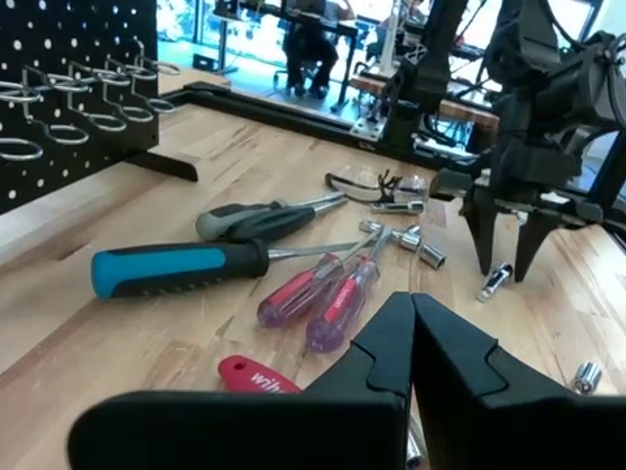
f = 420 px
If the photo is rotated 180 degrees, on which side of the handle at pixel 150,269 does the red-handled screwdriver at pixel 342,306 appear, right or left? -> Left
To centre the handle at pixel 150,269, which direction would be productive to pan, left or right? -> Left
